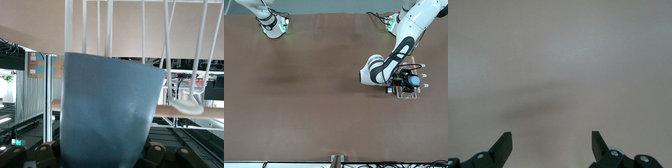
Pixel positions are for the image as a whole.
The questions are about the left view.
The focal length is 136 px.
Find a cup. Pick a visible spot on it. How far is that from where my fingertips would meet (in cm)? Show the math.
Where the fingertips would meet: pixel (104, 136), depth ~ 16.4 cm
Cup: pixel (108, 112), depth ~ 8.2 cm
Ahead = object depth - fingertip depth = 8.2 - 16.4 = -8.2 cm
Right of the fingertips ~ 0.8 cm
Down from the fingertips ~ -4.6 cm
Total distance = sqrt(ahead**2 + right**2 + down**2) = sqrt((-8.2)**2 + 0.8**2 + (-4.6)**2) = 9.4 cm
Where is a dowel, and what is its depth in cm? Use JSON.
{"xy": [206, 112], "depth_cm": 14.1}
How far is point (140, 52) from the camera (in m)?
0.68
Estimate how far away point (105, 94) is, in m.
0.08
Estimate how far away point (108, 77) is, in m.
0.08
